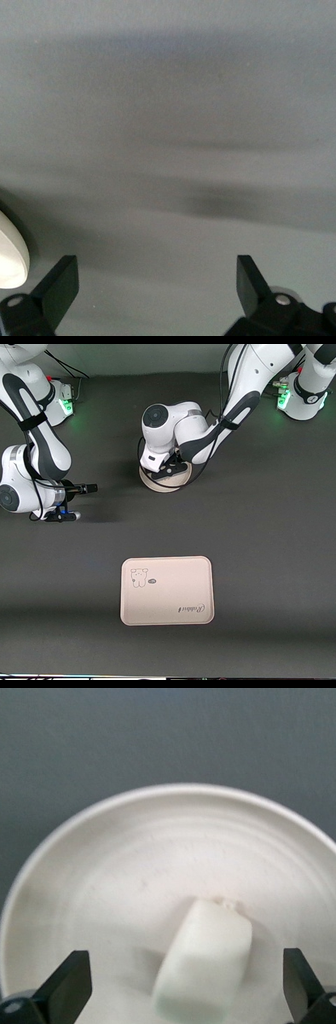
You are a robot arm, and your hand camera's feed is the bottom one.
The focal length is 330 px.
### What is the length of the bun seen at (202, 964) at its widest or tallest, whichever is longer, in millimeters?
64 millimeters

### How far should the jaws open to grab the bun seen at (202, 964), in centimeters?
4.2 centimeters

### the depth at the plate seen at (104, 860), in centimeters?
18.2 centimeters

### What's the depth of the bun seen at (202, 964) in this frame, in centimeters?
16.3 centimeters

